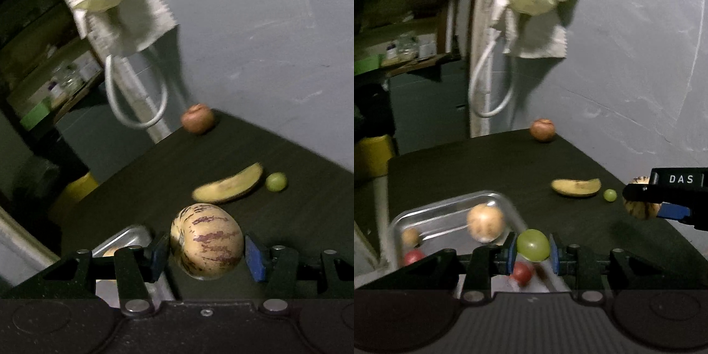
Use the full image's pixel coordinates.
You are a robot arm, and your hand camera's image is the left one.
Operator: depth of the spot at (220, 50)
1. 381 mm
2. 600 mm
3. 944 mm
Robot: 1. 381 mm
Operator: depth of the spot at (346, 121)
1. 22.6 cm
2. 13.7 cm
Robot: 1. 22.6 cm
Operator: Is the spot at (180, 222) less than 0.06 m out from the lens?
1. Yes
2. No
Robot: 2. No
